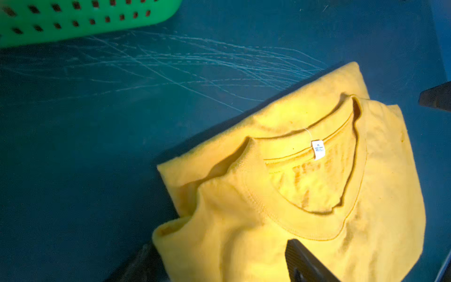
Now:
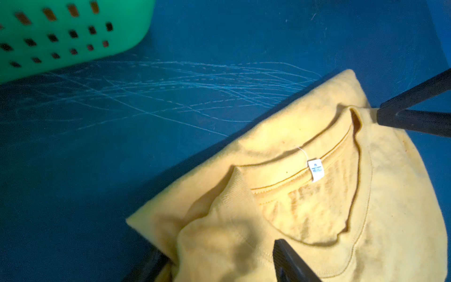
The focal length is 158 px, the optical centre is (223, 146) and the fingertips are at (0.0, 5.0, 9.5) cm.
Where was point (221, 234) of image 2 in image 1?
[235, 193]
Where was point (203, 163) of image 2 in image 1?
[223, 132]
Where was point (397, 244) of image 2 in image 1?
[382, 222]
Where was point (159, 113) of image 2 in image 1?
[185, 84]
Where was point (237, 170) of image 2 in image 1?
[252, 140]
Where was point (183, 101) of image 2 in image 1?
[206, 75]
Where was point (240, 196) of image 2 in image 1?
[254, 162]
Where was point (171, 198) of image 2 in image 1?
[196, 158]
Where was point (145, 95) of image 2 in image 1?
[174, 66]
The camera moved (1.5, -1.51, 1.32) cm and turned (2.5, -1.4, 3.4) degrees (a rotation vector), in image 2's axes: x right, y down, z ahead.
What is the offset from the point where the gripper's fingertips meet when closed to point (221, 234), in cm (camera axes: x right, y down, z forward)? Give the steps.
Match in image 1: (235, 193)
Lens distortion: small
Corrected for the turn = (235, 193) rotated by (-2.5, 1.4, -3.4) degrees = (242, 200)
Parallax in y = 200 - 234 = -34 px
Pixels from centre = 200 - 146 = 54 px
Depth = (focal length * move down - pixels from centre * move ahead) / parallax = (158 * (-1.51) - 54 * 1.32) / (-34) = (-238.58 - 71.28) / (-34) = -309.86 / (-34) = 9.1 cm
Right of the camera ≈ -0.1 cm
Down from the camera ≈ 4.8 cm
Offset = (right, down, depth) - fingertips = (-0.1, 4.8, 9.1) - (0.0, 5.0, 9.5) = (-0.1, -0.2, -0.4) cm
If I closed now, would that point be between the fingertips? yes
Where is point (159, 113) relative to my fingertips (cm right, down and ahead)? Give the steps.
Match in image 1: (185, 84)
Lens distortion: small
Corrected for the turn = (185, 84) rotated by (-2.5, 1.4, -3.4) degrees = (186, 94)
Parallax in x = 186 - 159 = 27 px
Pixels from centre = 186 - 223 = -37 px
Depth = (focal length * move right - pixels from centre * move ahead) / parallax = (158 * 1.5 - (-37) * 1.32) / 27 = (237 - (-48.84)) / 27 = 285.84 / 27 = 10.6 cm
Right of the camera = (x - centre x) * depth / focal length = (159 - 223) * 10.6 / 158 = -4.3 cm
Down from the camera = (y - centre y) * depth / focal length = (113 - 146) * 10.6 / 158 = -2.2 cm
Offset = (right, down, depth) - fingertips = (-4.3, -2.2, 10.6) - (0.0, 5.0, 9.5) = (-4.3, -7.2, 1.1) cm
If I closed now, would that point be between the fingertips? no
